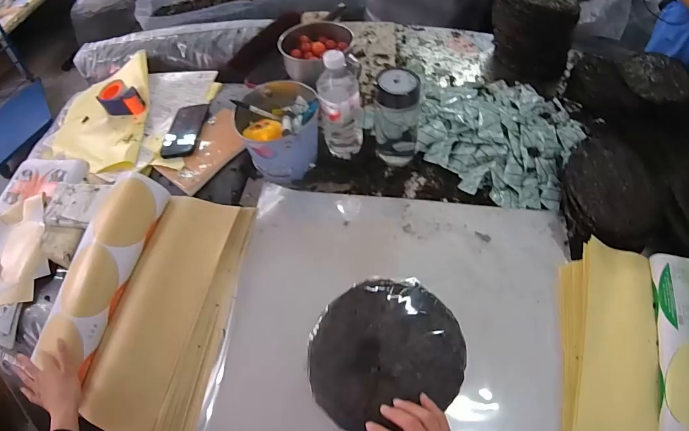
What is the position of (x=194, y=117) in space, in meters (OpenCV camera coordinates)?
(-0.324, -0.215, 0.804)

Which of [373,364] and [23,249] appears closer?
[373,364]

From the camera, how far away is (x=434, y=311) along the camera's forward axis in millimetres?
477

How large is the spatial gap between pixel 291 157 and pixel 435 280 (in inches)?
12.11

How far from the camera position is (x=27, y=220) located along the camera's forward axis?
0.651 meters

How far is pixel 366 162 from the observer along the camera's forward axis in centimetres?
73.2

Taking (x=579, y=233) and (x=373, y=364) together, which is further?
(x=579, y=233)

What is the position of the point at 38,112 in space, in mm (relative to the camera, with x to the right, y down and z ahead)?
(-1770, -612, 1749)

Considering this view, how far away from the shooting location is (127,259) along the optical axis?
579 mm

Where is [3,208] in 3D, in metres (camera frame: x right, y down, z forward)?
(-0.803, -0.018, 0.683)

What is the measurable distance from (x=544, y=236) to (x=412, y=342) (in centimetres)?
32.9

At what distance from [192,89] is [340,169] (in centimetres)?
42.8

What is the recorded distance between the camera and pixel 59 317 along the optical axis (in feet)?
1.679

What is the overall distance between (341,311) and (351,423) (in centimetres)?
14.2

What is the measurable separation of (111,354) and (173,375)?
10.6 cm

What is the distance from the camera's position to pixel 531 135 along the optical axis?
27.42 inches

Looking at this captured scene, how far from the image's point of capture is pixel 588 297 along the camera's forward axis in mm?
521

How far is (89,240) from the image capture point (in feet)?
1.894

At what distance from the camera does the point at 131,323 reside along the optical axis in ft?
1.722

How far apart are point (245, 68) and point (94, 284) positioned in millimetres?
573
